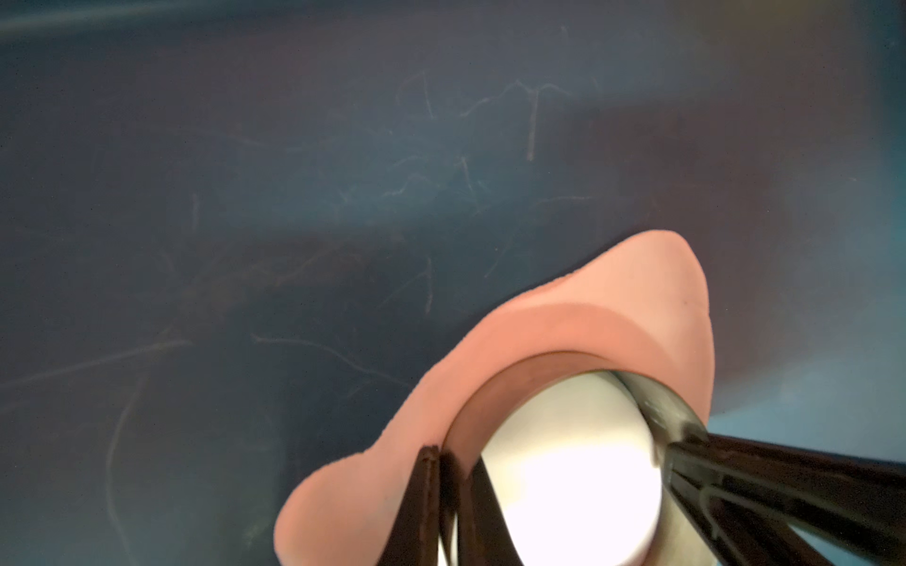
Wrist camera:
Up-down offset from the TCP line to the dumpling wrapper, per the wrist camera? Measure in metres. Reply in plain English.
A correction of 0.031 metres up.
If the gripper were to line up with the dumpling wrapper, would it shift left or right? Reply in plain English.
Going by the photo, right.
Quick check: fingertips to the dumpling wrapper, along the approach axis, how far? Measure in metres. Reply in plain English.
0.029 metres ahead.
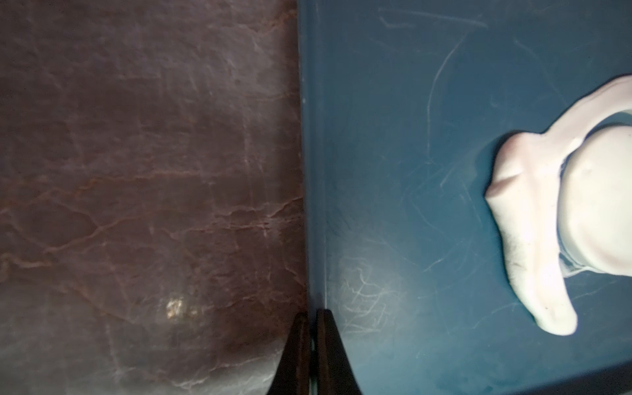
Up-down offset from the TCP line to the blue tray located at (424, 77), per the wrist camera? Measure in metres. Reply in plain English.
A correction of 0.088 metres up.
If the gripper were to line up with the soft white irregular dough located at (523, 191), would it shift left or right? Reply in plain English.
Going by the photo, right.
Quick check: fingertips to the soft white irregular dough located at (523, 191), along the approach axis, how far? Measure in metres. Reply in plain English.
0.029 metres ahead.
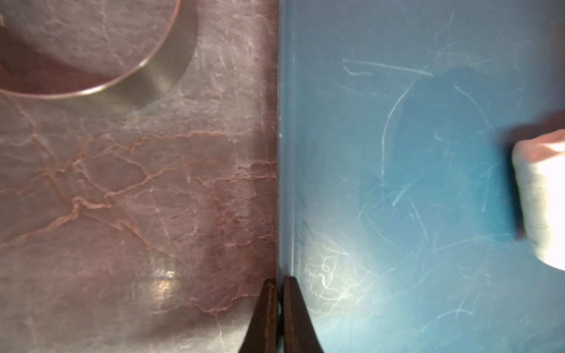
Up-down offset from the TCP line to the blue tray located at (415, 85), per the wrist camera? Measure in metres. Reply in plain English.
A correction of 0.081 metres up.
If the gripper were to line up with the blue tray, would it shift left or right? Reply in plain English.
Going by the photo, right.
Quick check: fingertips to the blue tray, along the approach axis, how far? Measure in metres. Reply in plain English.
0.048 metres ahead.
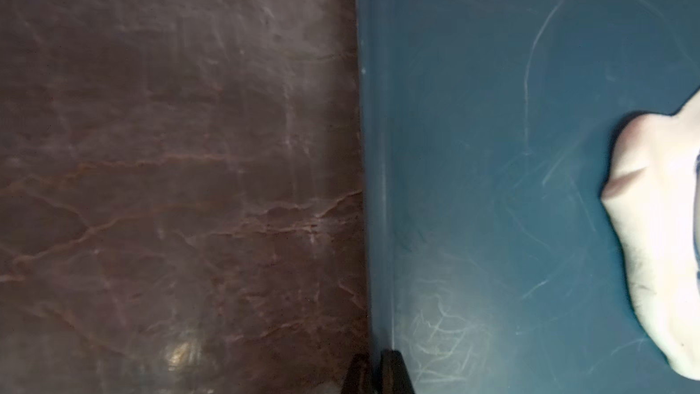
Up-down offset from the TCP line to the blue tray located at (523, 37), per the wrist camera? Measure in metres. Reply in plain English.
A correction of 0.088 metres up.
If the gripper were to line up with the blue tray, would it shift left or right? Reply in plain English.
Going by the photo, right.
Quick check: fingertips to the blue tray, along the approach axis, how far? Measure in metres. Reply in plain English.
0.045 metres ahead.
